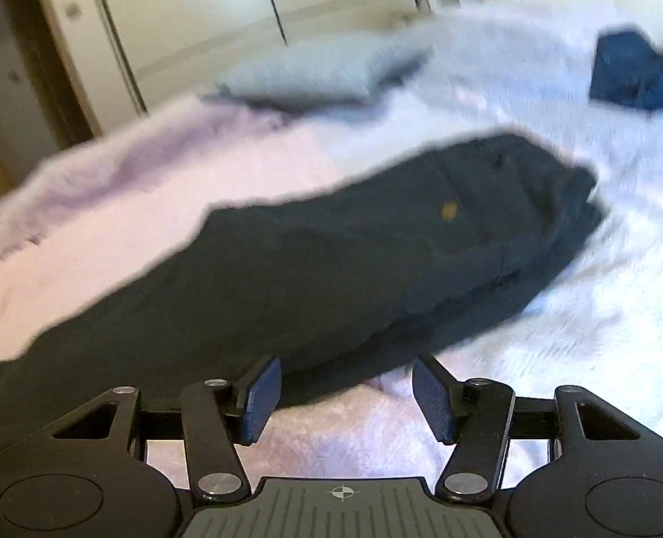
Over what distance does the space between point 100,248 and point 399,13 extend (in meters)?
2.02

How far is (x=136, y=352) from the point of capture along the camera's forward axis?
0.32 metres

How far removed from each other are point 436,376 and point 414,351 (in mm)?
155

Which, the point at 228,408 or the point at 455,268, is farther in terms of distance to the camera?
the point at 455,268

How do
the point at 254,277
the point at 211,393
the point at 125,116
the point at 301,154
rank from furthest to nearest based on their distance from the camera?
the point at 125,116 > the point at 301,154 > the point at 254,277 > the point at 211,393

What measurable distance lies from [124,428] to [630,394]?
255mm

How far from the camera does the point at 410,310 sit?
0.850 feet

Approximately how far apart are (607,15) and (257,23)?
176.0 centimetres

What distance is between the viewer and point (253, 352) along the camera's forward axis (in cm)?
28.8

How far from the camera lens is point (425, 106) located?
691 mm

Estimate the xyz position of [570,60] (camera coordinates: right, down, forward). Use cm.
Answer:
(44.7, -39.5, 62.6)

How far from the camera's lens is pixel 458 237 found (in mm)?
310

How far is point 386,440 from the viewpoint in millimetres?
221

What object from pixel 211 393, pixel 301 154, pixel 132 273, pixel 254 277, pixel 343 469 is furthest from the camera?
pixel 301 154

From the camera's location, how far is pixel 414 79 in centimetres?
82.1

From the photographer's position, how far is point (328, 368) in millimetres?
260

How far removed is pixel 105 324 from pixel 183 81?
6.643 ft

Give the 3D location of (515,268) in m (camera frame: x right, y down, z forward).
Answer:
(0.123, 0.000, 0.262)

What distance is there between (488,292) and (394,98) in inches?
23.75

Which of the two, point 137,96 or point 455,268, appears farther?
point 137,96

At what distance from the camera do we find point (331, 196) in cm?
40.6

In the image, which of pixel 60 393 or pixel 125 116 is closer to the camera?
pixel 60 393

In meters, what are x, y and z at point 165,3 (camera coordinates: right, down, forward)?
(-0.861, -1.361, 1.718)
